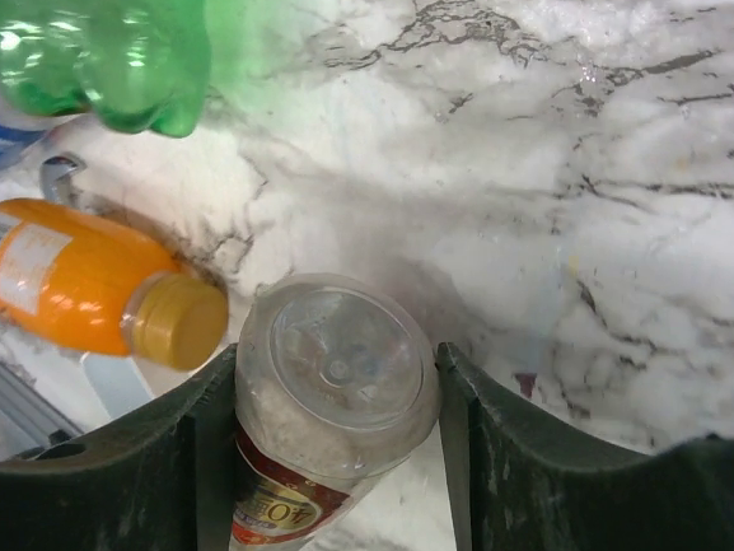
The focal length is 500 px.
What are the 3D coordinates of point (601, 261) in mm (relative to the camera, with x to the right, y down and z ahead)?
(61, -4, 130)

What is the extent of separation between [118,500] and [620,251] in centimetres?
12.1

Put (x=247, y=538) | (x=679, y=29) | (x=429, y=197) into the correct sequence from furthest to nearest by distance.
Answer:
(x=429, y=197)
(x=247, y=538)
(x=679, y=29)

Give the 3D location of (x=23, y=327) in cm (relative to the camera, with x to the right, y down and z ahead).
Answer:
(-15.1, 2.3, 21.7)

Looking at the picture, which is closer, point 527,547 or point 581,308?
point 527,547

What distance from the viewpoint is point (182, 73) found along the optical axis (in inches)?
5.95

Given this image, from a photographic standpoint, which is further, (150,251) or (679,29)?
(150,251)

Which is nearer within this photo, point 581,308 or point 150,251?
point 581,308

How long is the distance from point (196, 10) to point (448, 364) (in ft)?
0.425

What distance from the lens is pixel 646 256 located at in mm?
123

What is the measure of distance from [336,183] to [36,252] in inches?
5.31

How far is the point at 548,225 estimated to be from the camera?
13.5 centimetres

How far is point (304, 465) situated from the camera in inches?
4.52

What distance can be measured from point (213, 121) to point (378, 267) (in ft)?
0.298

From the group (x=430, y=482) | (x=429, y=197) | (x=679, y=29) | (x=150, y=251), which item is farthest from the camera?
(x=150, y=251)

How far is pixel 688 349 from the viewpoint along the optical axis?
124 mm

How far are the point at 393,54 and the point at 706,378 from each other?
121mm

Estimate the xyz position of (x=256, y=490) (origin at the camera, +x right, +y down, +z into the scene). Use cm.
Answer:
(-2.7, 5.3, 12.1)

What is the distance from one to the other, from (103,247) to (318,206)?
100 millimetres

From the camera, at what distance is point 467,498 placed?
9.9cm

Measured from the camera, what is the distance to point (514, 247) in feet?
0.468

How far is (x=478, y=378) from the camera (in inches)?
4.34

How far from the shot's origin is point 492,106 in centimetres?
13.4
